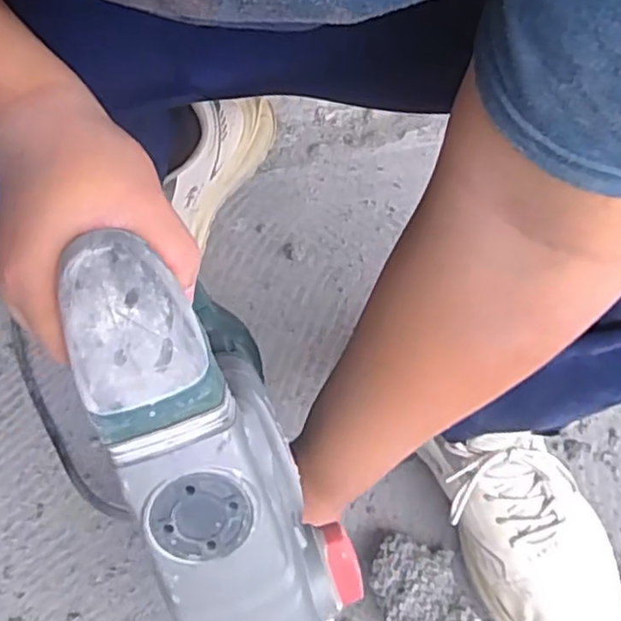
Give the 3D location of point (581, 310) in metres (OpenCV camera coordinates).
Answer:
(0.111, 0.000, 0.291)

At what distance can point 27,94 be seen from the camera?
0.277 metres

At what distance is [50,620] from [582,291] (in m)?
0.483

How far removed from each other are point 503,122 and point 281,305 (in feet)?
1.551

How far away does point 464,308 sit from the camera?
1.004 ft

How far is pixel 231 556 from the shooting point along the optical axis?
0.298 m

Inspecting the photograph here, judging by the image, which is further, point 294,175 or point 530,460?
point 294,175

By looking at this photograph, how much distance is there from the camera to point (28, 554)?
22.09 inches

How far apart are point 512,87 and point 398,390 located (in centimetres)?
15.8

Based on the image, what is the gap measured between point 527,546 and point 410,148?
1.650 feet

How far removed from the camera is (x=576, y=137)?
8.98 inches

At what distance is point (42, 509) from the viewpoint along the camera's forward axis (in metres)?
0.582

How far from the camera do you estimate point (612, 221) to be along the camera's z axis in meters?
0.260

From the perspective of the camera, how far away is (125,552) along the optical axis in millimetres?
565

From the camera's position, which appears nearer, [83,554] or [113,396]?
[113,396]

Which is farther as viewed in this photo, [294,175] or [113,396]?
[294,175]

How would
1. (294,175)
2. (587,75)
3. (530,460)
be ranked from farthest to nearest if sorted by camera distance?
(294,175) → (530,460) → (587,75)

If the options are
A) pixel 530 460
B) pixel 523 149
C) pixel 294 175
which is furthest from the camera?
pixel 294 175

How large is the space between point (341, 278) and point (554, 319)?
1.457ft

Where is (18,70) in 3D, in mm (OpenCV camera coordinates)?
(-127, -104, 277)

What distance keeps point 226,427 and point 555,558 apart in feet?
1.099

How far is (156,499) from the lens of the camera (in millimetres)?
283

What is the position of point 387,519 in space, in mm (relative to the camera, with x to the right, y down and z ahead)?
(64, 180, 591)
